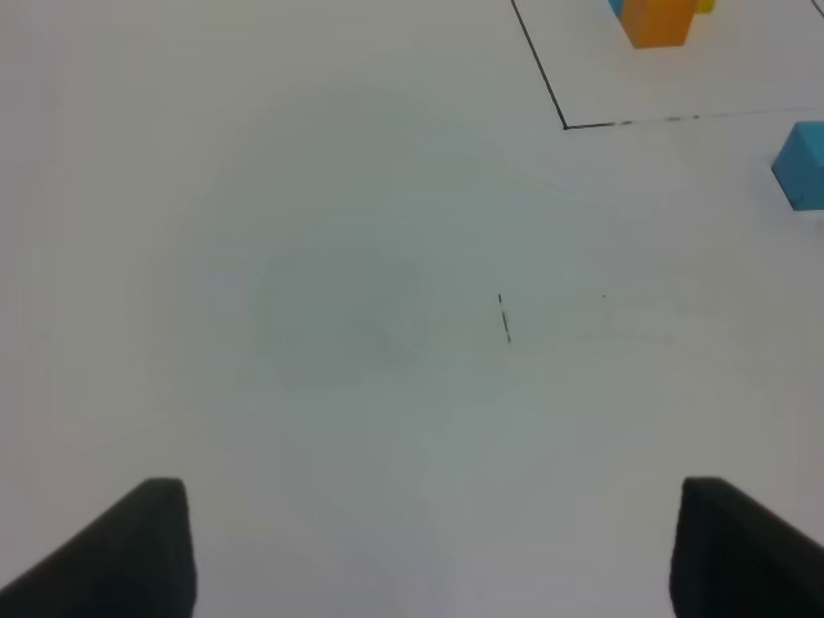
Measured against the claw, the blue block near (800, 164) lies right.
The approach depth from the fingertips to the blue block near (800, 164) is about 379mm.
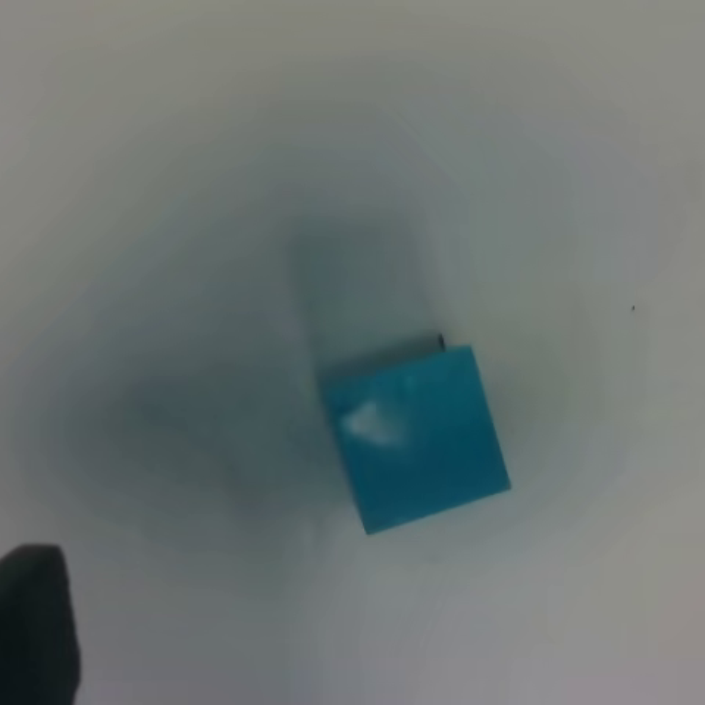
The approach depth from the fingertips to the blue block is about 103mm.
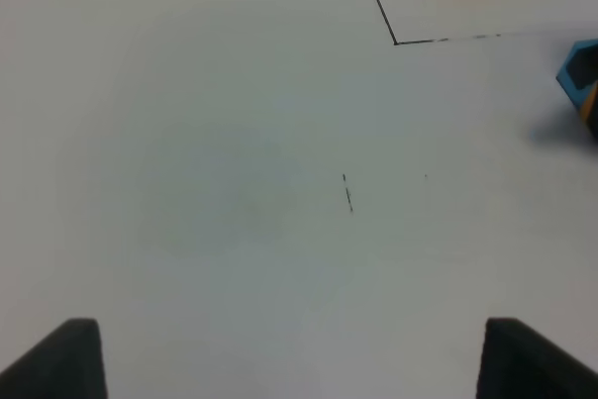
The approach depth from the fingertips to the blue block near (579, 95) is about 377mm.
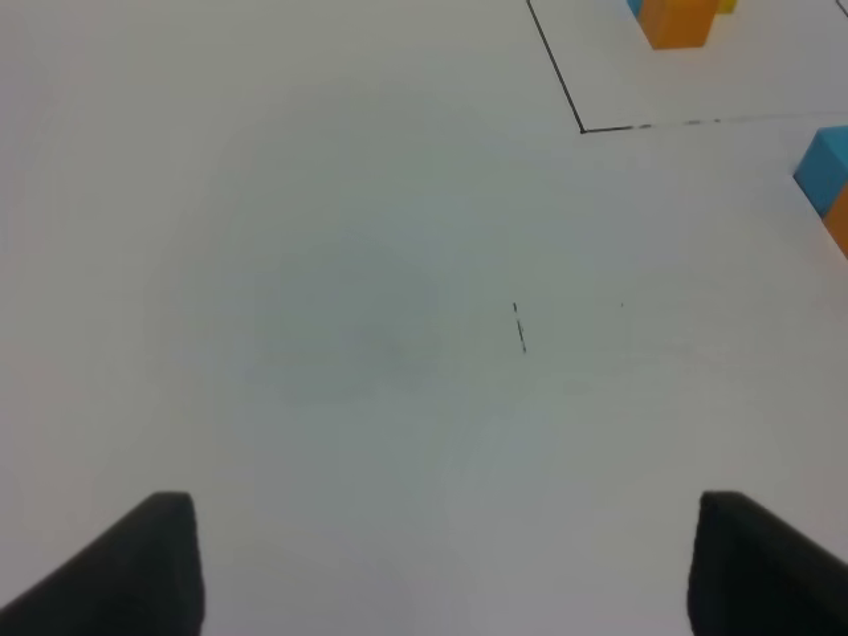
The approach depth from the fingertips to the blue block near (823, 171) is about 379mm.
